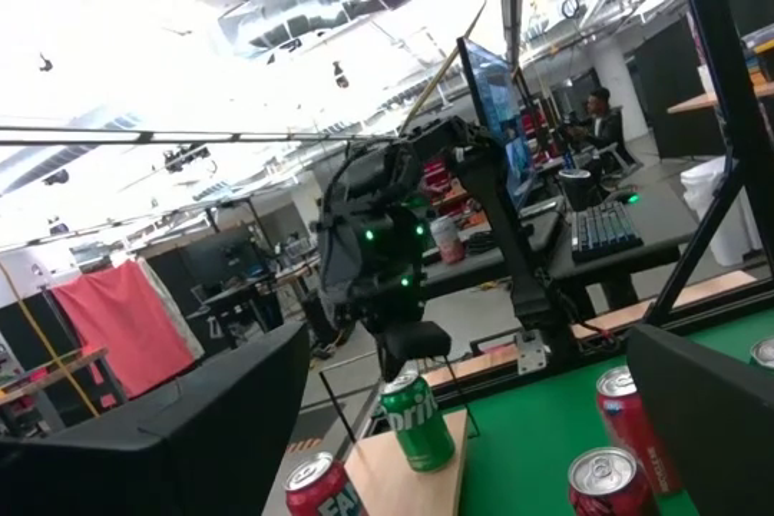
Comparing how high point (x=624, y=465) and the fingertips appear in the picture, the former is lower.
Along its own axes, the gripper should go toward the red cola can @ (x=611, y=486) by 12.9 centimetres to the right and 22.7 centimetres down.
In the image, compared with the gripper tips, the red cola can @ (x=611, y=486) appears lower.
